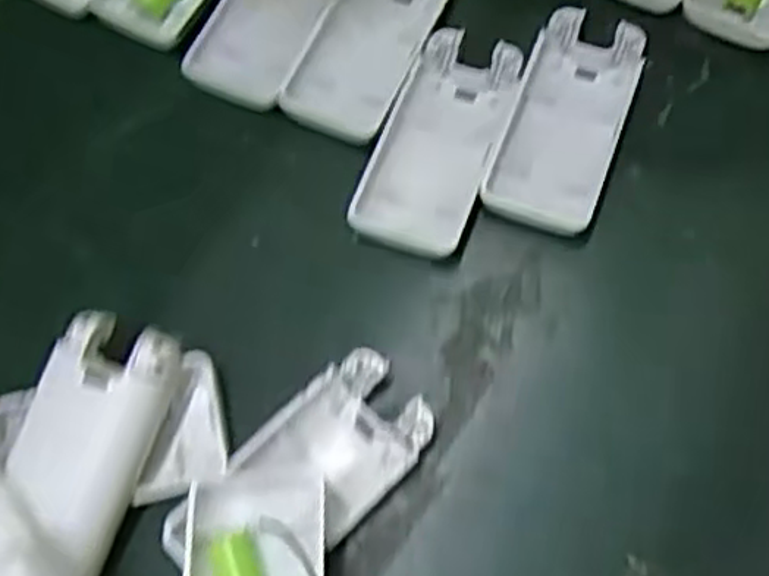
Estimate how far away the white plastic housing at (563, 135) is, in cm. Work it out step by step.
Opposite edges: (584, 9), (514, 220)
True size ≈ 9.0 cm
Apparent size = √((584 - 514)² + (220 - 9)²) = 222 px
Focal length ≈ 960 px
Depth = focal length · true size / apparent size = 960 · 9.0 / 222 = 38.9 cm
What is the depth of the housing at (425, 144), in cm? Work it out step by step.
Opposite edges: (463, 32), (382, 244)
True size ≈ 9.1 cm
Apparent size = √((463 - 382)² + (244 - 32)²) = 227 px
Depth = focal length · true size / apparent size = 960 · 9.1 / 227 = 38.5 cm
